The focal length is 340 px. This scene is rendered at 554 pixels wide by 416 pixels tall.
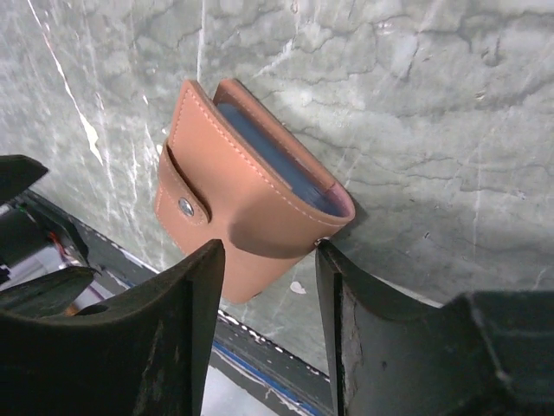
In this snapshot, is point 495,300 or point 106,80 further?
point 106,80

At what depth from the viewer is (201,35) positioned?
0.128m

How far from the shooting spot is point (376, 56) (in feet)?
0.310

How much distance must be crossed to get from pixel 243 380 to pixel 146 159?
217 mm

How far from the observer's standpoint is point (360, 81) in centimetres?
10.1

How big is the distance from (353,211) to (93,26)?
156 mm

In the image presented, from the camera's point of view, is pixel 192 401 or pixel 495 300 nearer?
pixel 495 300

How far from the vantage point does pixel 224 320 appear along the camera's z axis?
0.882 feet

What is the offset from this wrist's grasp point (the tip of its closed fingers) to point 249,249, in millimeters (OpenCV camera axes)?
(-12, 2, 0)

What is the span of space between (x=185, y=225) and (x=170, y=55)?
3.17 inches

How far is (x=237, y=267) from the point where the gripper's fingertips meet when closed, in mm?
29

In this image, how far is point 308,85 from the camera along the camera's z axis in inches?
4.42

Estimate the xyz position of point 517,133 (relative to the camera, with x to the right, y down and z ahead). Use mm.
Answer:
(58, -18, 84)

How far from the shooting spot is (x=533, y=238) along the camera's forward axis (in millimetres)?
95

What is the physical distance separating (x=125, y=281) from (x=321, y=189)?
13.12 inches

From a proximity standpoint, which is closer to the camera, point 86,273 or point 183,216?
point 86,273

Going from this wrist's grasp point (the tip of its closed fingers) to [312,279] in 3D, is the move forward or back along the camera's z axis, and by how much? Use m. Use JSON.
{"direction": "forward", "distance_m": 0.021}

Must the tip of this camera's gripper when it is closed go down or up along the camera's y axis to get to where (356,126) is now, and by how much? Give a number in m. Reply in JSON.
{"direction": "up", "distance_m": 0.042}

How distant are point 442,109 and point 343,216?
48mm

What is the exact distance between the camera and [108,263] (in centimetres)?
38.8

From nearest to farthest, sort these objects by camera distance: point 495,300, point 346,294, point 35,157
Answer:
point 495,300, point 346,294, point 35,157

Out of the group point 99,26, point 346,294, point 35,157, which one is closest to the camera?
point 346,294

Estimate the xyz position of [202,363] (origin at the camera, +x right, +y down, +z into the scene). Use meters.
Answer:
(-0.024, 0.047, 0.100)

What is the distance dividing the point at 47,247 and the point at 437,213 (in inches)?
19.83

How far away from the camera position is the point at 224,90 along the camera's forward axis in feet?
0.426

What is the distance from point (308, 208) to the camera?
0.118 metres

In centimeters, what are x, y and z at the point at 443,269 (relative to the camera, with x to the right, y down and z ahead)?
(5.7, 2.3, 12.0)
